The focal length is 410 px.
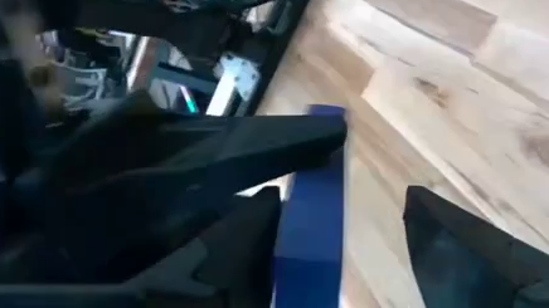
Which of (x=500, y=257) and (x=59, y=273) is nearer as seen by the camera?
(x=500, y=257)

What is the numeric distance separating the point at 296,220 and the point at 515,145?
0.864 feet

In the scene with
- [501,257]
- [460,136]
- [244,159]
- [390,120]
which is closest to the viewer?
[501,257]

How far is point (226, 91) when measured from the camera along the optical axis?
76.3 centimetres

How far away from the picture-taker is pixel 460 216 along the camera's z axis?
83mm

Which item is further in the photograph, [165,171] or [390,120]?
[390,120]

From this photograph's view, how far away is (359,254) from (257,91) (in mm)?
327

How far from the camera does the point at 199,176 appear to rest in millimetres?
110

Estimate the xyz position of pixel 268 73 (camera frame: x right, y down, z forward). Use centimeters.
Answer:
(-0.8, -12.5, 63.2)

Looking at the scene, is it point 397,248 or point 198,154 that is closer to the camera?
point 198,154

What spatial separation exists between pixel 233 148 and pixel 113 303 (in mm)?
76

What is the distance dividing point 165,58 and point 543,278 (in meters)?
1.769

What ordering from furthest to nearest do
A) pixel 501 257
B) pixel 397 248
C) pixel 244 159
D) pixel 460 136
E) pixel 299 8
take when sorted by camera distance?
pixel 299 8 > pixel 397 248 > pixel 460 136 > pixel 244 159 > pixel 501 257

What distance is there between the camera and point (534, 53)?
11.25 inches

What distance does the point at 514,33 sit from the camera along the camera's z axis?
30.2 centimetres

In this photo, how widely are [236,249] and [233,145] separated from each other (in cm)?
4.6

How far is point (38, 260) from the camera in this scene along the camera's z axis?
0.118 m

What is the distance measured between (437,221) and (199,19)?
535 millimetres

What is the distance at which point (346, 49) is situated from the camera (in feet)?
1.596

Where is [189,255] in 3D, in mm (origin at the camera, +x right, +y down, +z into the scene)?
(-14, 17, 69)

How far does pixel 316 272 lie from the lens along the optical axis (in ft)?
0.265

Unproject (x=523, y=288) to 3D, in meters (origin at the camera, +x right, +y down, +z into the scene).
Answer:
(0.036, 0.019, 0.056)

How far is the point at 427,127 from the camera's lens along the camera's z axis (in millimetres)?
362
